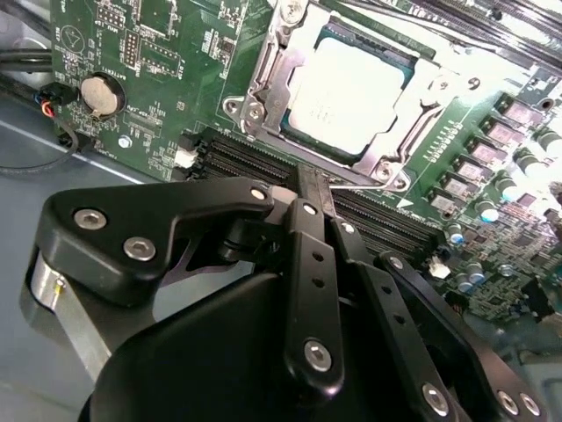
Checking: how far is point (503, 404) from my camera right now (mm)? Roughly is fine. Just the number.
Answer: 75
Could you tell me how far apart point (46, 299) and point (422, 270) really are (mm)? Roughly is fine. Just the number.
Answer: 177
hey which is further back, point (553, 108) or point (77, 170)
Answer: point (77, 170)
